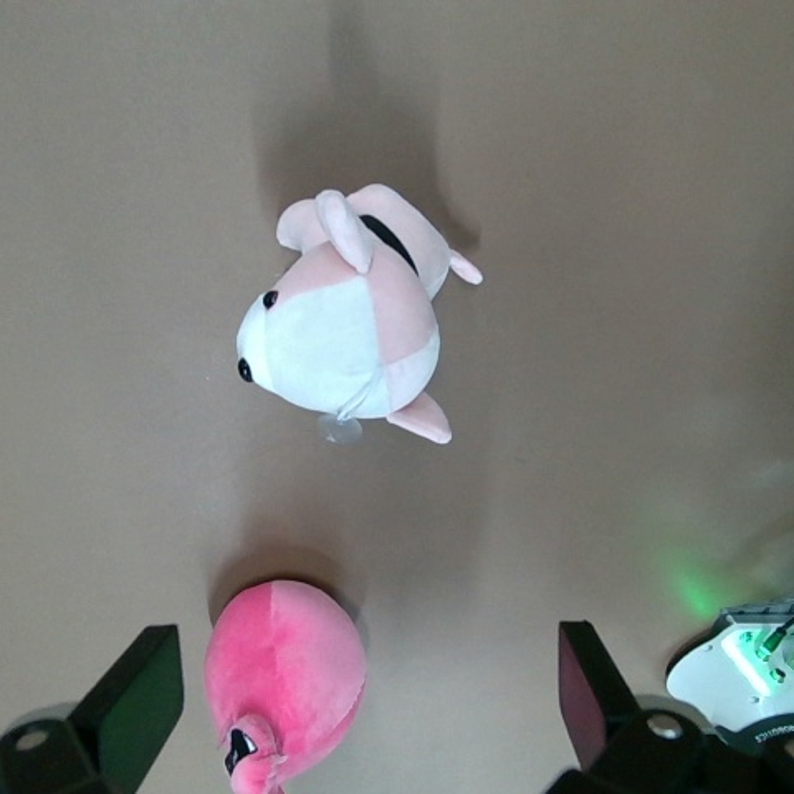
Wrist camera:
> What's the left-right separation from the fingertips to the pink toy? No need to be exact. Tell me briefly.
4 in to the left.
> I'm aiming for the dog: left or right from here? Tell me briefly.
Left, I think.
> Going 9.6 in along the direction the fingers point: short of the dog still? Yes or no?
no
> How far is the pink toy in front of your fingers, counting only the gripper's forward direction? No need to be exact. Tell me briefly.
14 in from the fingertips.
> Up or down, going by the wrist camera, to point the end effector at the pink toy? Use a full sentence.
It has to go down to point at the pink toy.
